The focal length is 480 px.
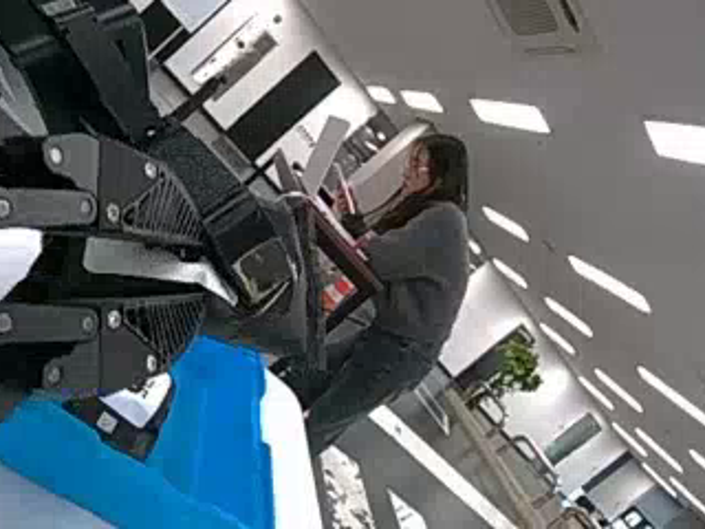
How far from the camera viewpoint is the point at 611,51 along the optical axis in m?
2.715

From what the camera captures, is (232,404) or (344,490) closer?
(232,404)

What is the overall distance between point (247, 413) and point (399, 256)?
3.364 feet

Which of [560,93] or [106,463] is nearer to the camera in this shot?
[106,463]

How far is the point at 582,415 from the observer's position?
23.908 feet

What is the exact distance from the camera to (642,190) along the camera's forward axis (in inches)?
135.46

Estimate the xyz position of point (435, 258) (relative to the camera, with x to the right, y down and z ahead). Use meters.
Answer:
(0.257, -0.017, 1.486)

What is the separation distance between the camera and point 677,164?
295.0cm

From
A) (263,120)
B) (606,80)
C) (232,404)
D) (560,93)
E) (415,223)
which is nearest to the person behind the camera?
(232,404)

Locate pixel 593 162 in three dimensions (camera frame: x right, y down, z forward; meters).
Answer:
(1.884, -0.801, 3.688)

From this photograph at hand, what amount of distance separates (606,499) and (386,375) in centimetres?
737.8

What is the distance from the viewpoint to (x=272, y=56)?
660.0cm

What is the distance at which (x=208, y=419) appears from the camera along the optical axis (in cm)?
52.4

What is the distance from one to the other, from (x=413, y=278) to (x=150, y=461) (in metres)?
1.143

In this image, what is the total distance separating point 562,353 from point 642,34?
5.875 m

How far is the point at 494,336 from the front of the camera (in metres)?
7.406

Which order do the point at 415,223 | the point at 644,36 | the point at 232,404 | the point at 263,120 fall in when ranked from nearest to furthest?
the point at 232,404, the point at 415,223, the point at 644,36, the point at 263,120

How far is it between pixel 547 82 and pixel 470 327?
459.1 cm

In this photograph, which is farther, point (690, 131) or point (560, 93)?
point (560, 93)

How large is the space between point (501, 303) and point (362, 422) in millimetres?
4334

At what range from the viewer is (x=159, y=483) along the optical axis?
1.083ft

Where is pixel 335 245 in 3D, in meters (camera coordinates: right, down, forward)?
(-0.045, -0.052, 1.325)

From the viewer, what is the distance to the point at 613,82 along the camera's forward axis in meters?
2.881
